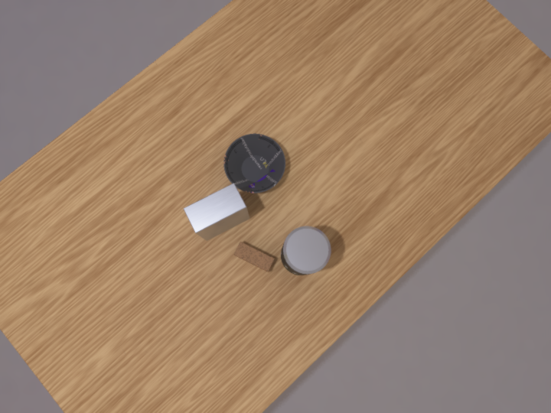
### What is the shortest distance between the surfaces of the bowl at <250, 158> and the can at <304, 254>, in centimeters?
8 centimeters.

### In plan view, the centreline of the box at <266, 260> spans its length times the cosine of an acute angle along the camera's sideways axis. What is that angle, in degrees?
26°.

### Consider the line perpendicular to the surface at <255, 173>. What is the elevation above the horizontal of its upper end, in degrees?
90°.

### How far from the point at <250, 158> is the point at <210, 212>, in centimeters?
16 centimeters.

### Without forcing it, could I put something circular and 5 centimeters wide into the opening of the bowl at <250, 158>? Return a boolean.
True

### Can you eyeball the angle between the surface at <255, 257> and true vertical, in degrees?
90°.

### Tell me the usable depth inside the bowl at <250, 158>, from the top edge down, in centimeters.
3 centimeters.

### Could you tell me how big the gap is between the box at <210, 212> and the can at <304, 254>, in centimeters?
7 centimeters.

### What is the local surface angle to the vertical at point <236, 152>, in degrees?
37°.

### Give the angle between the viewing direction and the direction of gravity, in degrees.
11°.

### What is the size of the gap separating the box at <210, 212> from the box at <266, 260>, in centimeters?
3 centimeters.

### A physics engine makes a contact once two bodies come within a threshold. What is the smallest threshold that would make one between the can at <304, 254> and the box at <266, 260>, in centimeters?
1 centimeter.

